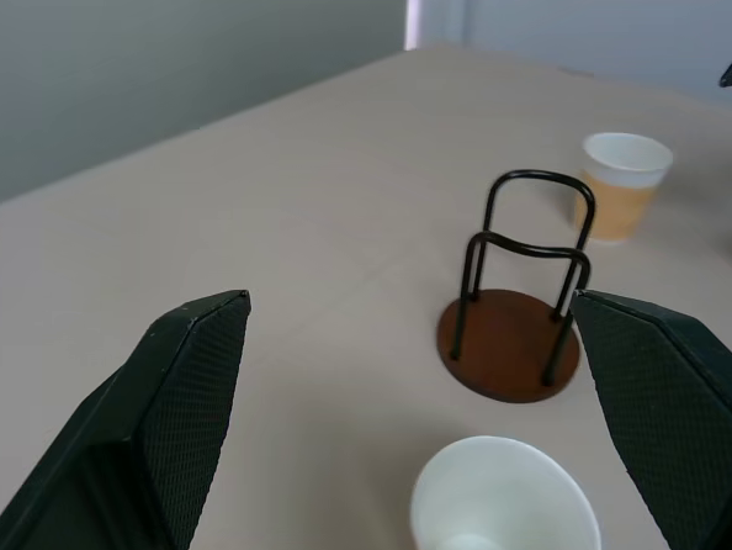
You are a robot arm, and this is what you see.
distance from pixel x=377, y=258 to pixel x=523, y=486 (centimeters)?
About 25.9 cm.
What's the depth of pixel x=622, y=424 in this frame (centimeters)?
About 8.5 cm.
the depth at pixel x=190, y=503 (centimeters)?
About 7.2 cm.
What is the Euclidean distance between pixel x=190, y=503 and pixel x=370, y=17 (centimeters)?
About 105.2 cm.
How far away from the viewer does pixel x=370, y=17 sit (centimeters)?
About 96.6 cm.
Compared with pixel x=523, y=486, is pixel x=217, y=440 closer to the camera? True or false?
True.
Pixel x=460, y=530 — depth (centimeters)?
About 25.0 cm.
distance from camera to pixel x=377, y=258 (centimeters)?
About 44.9 cm.
